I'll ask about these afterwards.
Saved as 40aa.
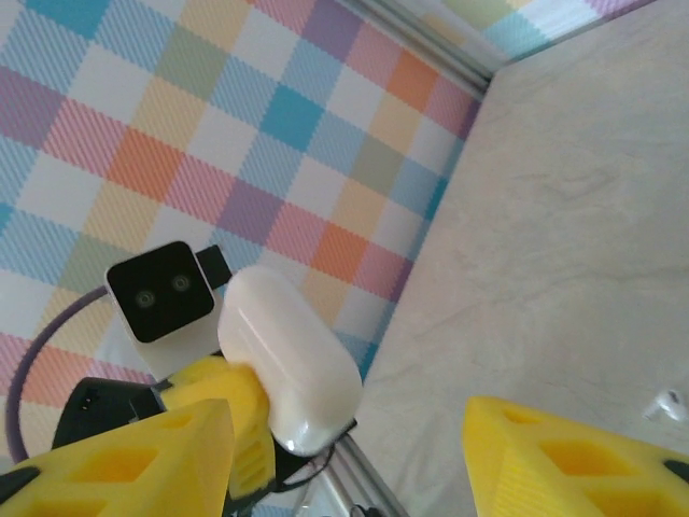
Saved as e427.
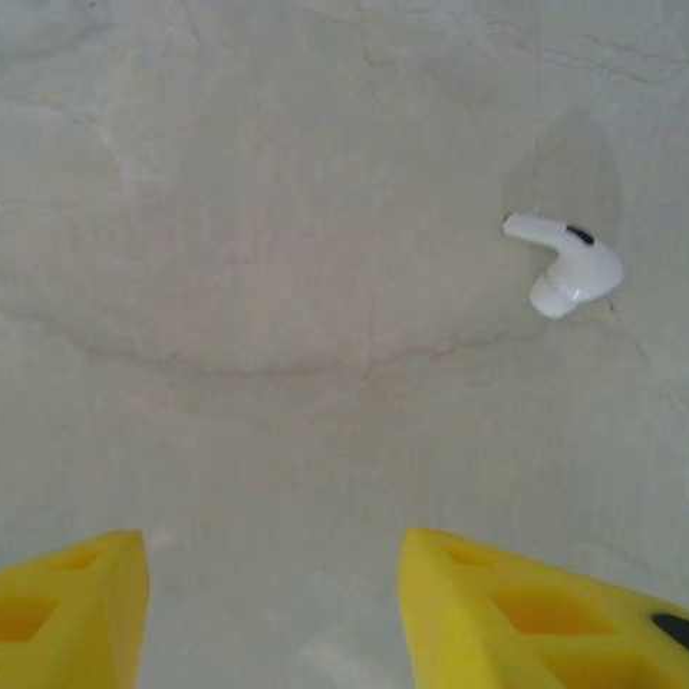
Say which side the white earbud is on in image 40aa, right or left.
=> right
